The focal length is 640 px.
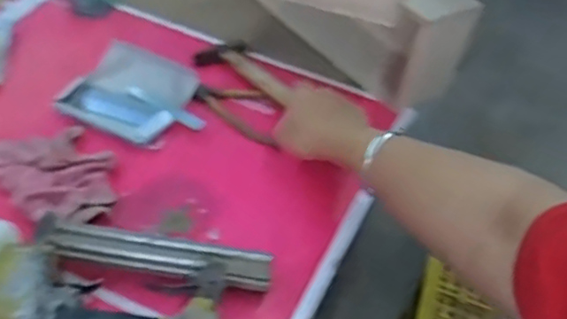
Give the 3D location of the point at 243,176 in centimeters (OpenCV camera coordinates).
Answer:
(-4.4, 1.9, 67.7)

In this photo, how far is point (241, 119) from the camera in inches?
29.42

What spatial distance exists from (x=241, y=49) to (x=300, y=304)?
0.390m

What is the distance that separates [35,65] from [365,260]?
0.748 meters

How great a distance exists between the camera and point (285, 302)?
562 millimetres

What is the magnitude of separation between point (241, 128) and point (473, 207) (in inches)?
13.94

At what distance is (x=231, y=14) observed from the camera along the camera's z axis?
0.942m

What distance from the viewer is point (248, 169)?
2.248ft

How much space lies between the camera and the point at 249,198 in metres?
0.661

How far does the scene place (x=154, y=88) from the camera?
2.460 ft

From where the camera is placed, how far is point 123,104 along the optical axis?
2.376ft

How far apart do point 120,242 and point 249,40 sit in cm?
45.9

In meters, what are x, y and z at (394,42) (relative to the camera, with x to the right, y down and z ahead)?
(0.146, -0.154, 0.885)

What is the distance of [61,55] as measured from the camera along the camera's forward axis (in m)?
0.808

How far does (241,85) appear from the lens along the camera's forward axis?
0.805 m

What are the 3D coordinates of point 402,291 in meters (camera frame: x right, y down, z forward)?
(0.233, 0.263, 1.257)
